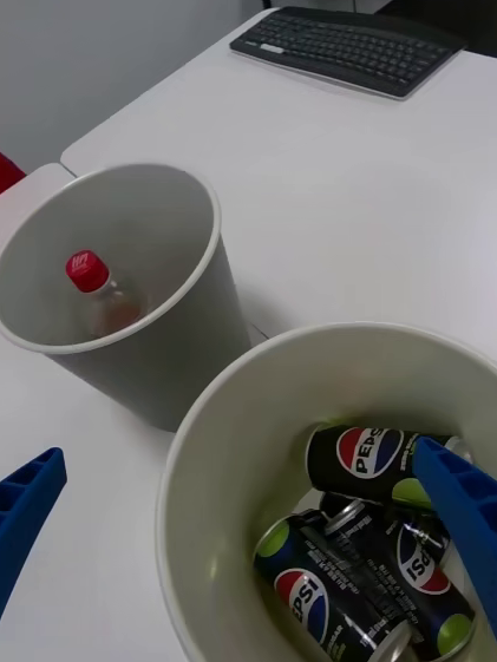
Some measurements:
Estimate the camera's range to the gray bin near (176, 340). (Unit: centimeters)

About 36.2 cm.

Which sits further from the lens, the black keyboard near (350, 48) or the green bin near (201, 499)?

The black keyboard.

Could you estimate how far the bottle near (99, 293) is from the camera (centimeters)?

About 41.2 cm.

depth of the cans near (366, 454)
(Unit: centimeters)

About 31.9 cm.

